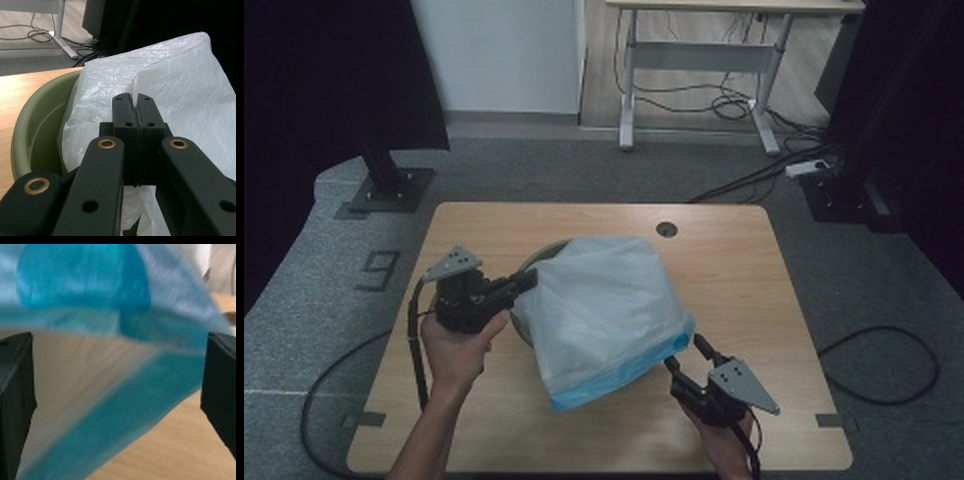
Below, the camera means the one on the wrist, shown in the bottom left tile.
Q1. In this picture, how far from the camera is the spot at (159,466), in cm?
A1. 24.4 centimetres.

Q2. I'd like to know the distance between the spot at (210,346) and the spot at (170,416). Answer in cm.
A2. 19.6 centimetres.

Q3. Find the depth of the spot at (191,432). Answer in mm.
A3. 273 millimetres.

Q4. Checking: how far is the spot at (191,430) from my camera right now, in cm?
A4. 27.5 centimetres.

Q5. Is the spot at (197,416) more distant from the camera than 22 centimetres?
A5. Yes.

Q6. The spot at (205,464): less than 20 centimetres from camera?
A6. No.

